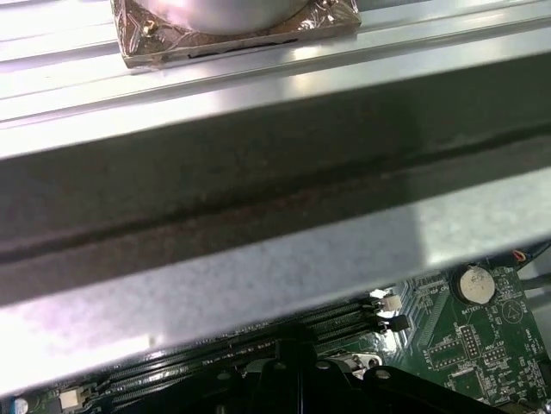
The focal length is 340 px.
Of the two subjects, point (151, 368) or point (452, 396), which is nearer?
point (452, 396)

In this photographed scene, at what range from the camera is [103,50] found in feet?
0.721

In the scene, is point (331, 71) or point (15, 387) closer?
point (15, 387)

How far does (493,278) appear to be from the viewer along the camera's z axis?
0.191m

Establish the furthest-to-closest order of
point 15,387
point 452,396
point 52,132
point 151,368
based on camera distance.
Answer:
point 52,132, point 151,368, point 452,396, point 15,387

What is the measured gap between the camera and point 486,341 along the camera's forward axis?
0.183m

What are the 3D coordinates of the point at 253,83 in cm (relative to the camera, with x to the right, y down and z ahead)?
(-1.5, -8.5, 22.6)

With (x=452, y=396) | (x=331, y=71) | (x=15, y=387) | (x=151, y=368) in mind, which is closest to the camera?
(x=15, y=387)

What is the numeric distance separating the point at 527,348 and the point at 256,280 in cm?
22.0

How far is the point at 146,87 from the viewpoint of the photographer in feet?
0.714

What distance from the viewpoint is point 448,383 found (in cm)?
17.7

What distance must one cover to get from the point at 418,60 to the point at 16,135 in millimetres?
267

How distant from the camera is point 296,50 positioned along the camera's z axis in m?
0.233

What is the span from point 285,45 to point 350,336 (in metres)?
0.190

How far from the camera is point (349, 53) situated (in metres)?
0.236

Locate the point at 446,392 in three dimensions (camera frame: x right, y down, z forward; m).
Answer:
(0.042, 0.045, 0.083)

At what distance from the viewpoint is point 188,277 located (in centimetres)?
2.7

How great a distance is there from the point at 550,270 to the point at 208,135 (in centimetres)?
26.0

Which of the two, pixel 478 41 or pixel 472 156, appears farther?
pixel 478 41

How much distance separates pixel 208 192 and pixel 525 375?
0.226m

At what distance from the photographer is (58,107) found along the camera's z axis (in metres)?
0.209

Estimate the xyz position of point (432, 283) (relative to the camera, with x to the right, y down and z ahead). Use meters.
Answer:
(0.087, 0.040, 0.186)

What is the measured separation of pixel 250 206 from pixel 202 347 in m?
0.157
